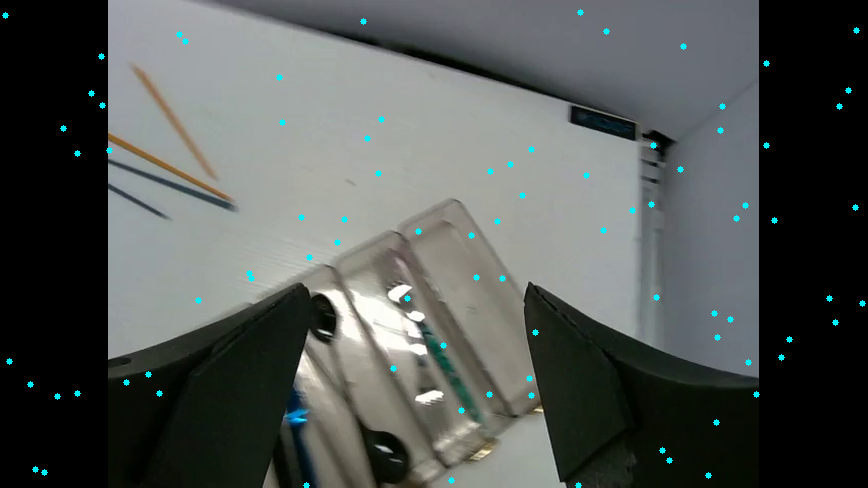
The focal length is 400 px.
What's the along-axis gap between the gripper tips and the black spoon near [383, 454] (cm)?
1.1 centimeters
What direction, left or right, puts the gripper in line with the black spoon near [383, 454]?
Left
